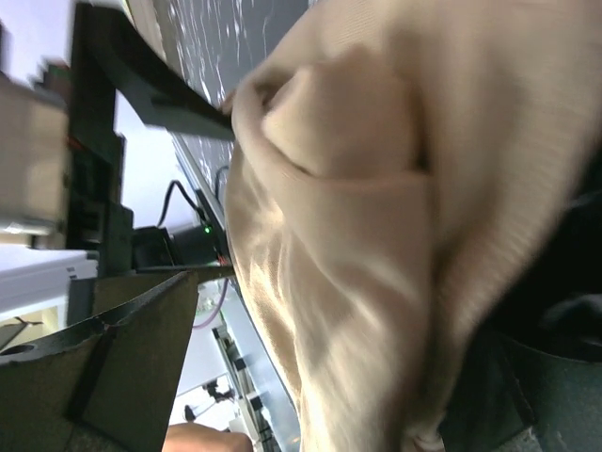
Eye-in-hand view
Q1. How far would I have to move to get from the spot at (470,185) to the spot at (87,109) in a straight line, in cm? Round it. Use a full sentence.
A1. The spot at (470,185) and the spot at (87,109) sit about 16 cm from each other.

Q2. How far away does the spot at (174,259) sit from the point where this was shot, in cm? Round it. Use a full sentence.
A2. The estimated depth of the spot at (174,259) from the camera is 54 cm.

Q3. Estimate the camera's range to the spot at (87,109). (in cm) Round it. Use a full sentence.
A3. The estimated depth of the spot at (87,109) from the camera is 16 cm.

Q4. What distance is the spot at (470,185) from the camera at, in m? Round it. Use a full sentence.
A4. Looking through the camera, the spot at (470,185) is about 0.08 m away.

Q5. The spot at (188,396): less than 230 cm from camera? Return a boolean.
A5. False

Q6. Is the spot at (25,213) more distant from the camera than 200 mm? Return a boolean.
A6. False

